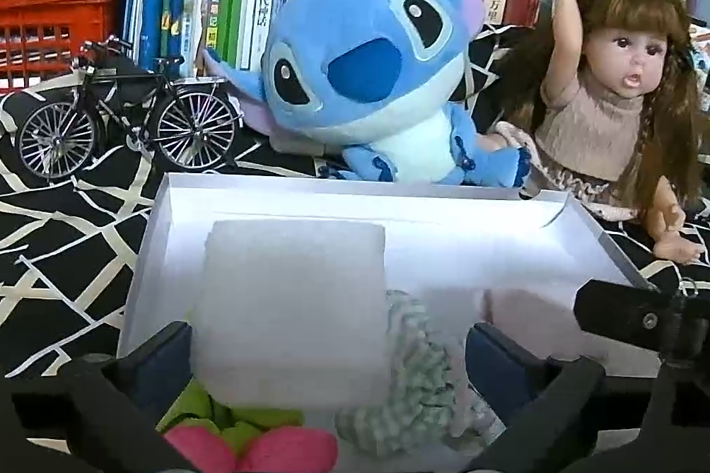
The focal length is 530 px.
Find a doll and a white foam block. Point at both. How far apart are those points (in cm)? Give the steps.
Doll: pixel (614, 96), depth ≈ 36.9 cm
White foam block: pixel (294, 300), depth ≈ 15.0 cm
Offset across the image ≈ 25.8 cm
Depth offset = 36.9 - 15.0 = 21.9 cm
Total distance = sqrt(offset across the image^2 + depth offset^2) = sqrt(25.8^2 + 21.9^2) = 33.8 cm
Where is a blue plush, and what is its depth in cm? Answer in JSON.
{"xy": [373, 74], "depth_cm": 31.5}
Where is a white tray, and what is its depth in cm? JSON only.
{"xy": [508, 209], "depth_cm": 36.5}
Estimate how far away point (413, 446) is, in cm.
18.5
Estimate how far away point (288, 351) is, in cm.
14.0
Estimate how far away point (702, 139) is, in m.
0.492
